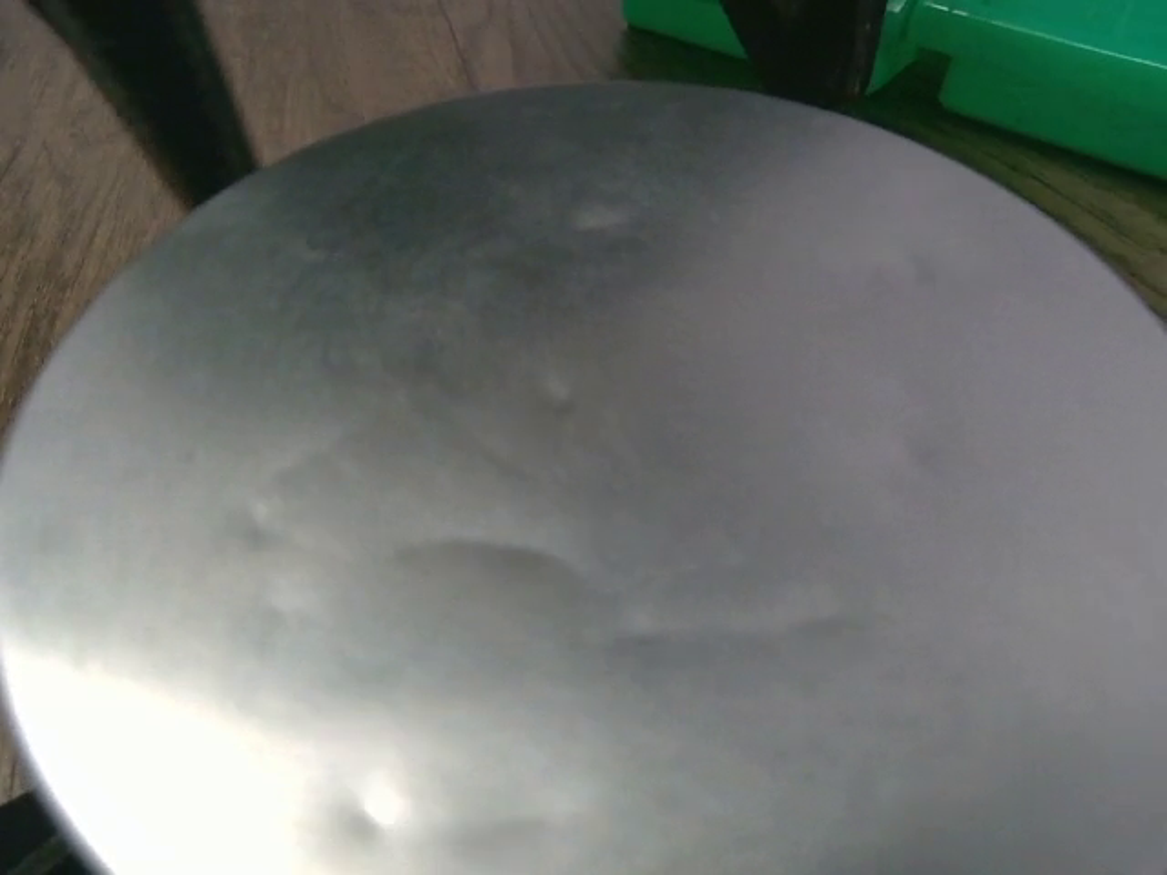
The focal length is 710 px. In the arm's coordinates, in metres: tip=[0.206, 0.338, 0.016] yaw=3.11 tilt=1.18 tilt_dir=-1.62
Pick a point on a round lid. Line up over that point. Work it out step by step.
Round lid: pixel (593, 478)
Spot straight below the gripper: (591, 694)
Offset right in the picture ≈ -0.002 m
Offset up in the picture ≈ -0.009 m (measured in the arm's xy plane; from this camera angle, the point appears above the landing spot)
Picture right, in the arm's axes = (cos(yaw), sin(yaw)) = (cos(3.11), sin(3.11)) = (-1.000, 0.032)
Picture up, in the arm's axes = (-sin(yaw), cos(yaw)) = (-0.032, -1.000)
Move = offset right × picture right + offset up × picture up = -0.002 × (-1.000, 0.032) + (-0.009) × (-0.032, -1.000) = (0.002, 0.009) m
New position = tip + move = (0.206, 0.338) + (0.002, 0.009) = (0.208, 0.347) m
Distance to move = √(0.002² + 0.009²) = 0.009 m
Lined up already (within 0.02 m)? 0.009 < 0.02, so yes
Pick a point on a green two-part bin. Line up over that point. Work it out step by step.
Green two-part bin: pixel (1067, 73)
Spot straight below the gripper: (591, 694)
Offset right in the picture ≈ 0.116 m
Offset up in the picture ≈ 0.145 m
Picture right, in the arm's axes = (cos(yaw), sin(yaw)) = (cos(3.11), sin(3.11)) = (-1.000, 0.032)
Picture up, in the arm's axes = (-sin(yaw), cos(yaw)) = (-0.032, -1.000)
Move = offset right × picture right + offset up × picture up = 0.116 × (-1.000, 0.032) + 0.145 × (-0.032, -1.000) = (-0.121, -0.141) m
New position = tip + move = (0.206, 0.338) + (-0.121, -0.141) = (0.085, 0.197) m
Distance to move = √((-0.121)² + (-0.141)²) = 0.186 m
Lined up already (within 0.02 m)? 0.186 ≥ 0.02, so no
